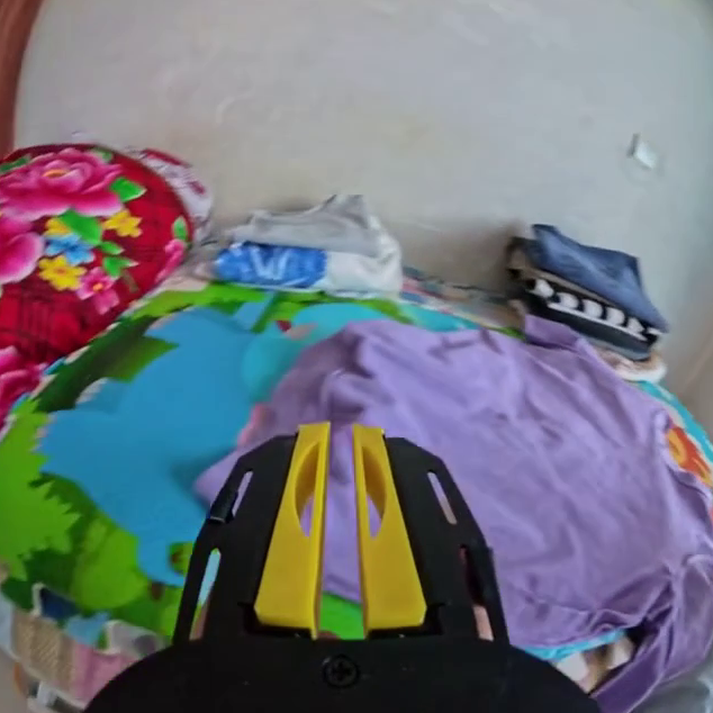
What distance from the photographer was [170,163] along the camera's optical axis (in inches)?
32.34

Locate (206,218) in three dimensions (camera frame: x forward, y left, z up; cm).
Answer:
(95.7, 48.7, 47.5)

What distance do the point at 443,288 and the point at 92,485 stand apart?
1107 millimetres

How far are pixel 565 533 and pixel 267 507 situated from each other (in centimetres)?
40.6

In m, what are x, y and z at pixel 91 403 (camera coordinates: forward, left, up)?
(0.344, 0.364, -0.046)

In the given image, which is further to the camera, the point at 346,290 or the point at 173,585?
the point at 346,290

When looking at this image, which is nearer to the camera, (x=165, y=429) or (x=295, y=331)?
(x=165, y=429)

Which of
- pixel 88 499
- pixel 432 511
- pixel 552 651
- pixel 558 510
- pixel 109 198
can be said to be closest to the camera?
pixel 432 511

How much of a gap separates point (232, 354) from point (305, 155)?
818 mm

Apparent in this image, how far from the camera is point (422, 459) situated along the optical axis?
9.8 cm

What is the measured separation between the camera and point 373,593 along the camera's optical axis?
2.21 inches

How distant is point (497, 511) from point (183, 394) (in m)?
0.44

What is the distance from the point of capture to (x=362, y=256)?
0.78m

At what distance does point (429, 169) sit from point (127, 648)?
4.258 ft

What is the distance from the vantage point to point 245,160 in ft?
3.16

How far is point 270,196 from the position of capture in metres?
1.03

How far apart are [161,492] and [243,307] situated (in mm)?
460

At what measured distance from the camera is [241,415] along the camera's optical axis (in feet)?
1.29

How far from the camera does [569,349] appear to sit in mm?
632

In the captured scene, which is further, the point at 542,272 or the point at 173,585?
the point at 542,272

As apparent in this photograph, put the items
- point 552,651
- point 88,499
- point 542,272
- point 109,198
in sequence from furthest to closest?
point 542,272 → point 109,198 → point 88,499 → point 552,651

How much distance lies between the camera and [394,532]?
0.234 ft

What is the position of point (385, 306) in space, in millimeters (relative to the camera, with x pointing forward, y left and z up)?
(808, -72, 128)
